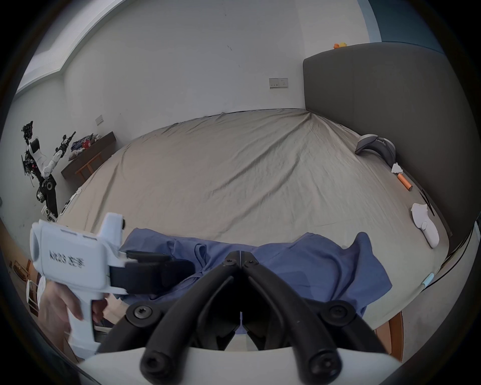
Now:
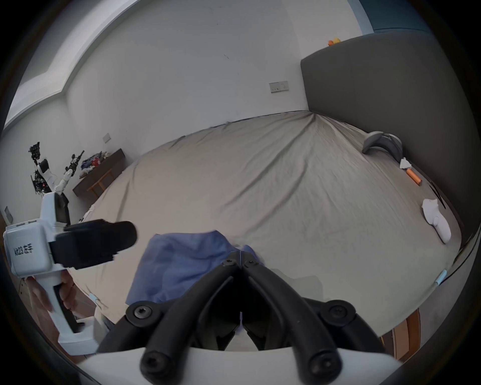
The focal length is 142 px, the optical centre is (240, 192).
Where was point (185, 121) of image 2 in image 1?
[179, 109]
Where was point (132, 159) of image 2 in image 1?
[123, 143]
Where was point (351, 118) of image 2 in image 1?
[347, 120]
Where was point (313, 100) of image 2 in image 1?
[311, 100]
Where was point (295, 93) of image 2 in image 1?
[293, 91]
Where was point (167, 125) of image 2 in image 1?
[161, 111]
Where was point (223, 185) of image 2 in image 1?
[212, 172]
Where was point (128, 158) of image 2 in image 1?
[119, 141]
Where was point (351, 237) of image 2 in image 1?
[340, 232]
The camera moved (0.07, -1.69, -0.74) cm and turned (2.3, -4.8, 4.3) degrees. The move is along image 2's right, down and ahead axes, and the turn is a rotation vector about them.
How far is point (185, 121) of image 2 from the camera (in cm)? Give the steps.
Match in image 1: (179, 109)
Lens distortion: too large to triangulate
Depth ≈ 125.7 cm
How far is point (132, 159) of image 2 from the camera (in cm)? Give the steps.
Match in image 1: (123, 143)
Lens distortion: too large to triangulate
Depth ≈ 149.4 cm
